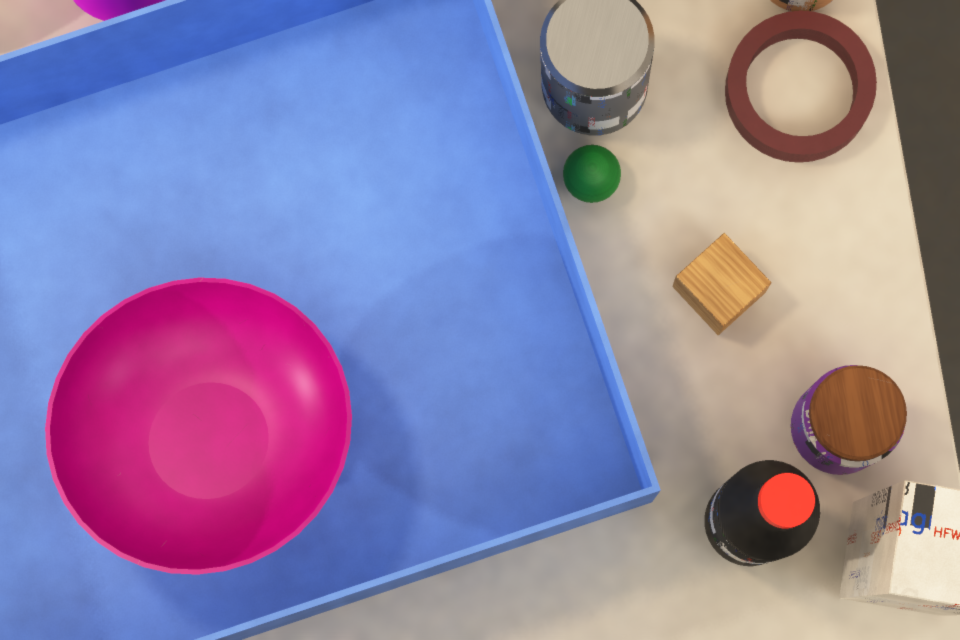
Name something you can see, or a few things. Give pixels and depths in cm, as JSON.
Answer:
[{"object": "bottle", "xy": [762, 514], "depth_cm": 110.1}, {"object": "jar", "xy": [848, 419], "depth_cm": 122.8}]

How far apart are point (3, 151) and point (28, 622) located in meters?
0.329

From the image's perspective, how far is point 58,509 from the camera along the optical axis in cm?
133.6

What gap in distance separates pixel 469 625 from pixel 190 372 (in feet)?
0.827

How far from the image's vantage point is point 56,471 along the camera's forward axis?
4.034 feet

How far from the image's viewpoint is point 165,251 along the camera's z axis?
1360 millimetres

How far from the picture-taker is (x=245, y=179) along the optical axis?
1.366 metres

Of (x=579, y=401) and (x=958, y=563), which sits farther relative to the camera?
(x=579, y=401)

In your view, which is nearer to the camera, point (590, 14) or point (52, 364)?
point (590, 14)

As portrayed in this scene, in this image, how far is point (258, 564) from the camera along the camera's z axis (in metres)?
1.324

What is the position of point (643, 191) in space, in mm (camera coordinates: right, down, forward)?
(113, -89, 1356)

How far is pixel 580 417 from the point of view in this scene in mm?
1330

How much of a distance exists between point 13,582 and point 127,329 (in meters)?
0.200

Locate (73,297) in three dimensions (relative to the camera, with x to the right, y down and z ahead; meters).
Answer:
(-0.282, -0.016, 1.358)

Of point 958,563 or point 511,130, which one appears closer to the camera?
point 958,563

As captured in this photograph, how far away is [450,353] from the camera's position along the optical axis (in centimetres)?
134.1

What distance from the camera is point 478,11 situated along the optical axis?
1.357m

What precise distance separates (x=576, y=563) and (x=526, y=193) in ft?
0.842
